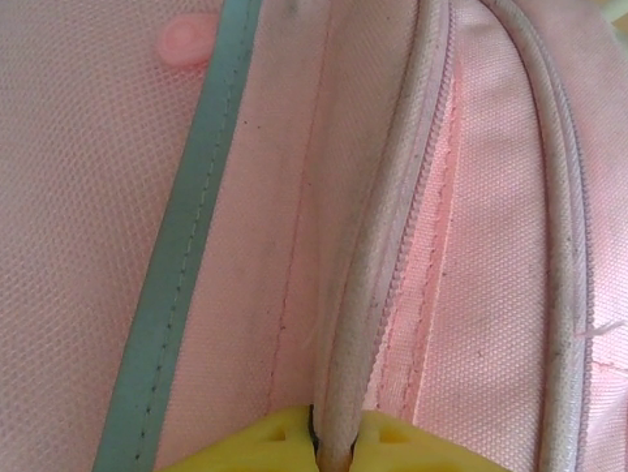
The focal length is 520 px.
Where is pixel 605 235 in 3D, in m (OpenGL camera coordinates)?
(0.063, 0.000, -0.111)

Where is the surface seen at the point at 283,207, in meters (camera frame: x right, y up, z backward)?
(-0.007, 0.006, -0.113)

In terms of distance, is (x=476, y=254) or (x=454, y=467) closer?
(x=454, y=467)

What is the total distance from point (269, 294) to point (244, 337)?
1.0 centimetres

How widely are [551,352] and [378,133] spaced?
0.054 metres

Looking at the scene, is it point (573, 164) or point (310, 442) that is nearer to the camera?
point (310, 442)

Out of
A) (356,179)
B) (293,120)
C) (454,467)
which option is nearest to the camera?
(454,467)

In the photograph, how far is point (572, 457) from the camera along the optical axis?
0.309 feet

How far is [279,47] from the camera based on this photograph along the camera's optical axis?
0.395ft

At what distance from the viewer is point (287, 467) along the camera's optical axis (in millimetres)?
70

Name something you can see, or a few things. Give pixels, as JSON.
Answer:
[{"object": "pale strip", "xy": [184, 227]}]

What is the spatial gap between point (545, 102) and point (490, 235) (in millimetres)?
34

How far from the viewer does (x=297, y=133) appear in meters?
0.116

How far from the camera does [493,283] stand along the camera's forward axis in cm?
10.3

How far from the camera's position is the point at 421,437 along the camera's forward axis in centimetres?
7.8

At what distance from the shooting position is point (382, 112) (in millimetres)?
95

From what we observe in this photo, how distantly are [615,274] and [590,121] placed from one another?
36mm

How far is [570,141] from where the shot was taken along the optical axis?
0.363 feet
